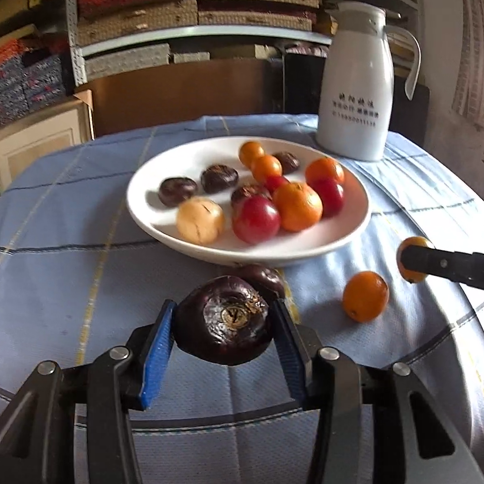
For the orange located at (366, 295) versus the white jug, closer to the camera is the orange.
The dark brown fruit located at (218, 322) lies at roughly 10.2 cm from the camera.
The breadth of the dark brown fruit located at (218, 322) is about 4.3 cm.
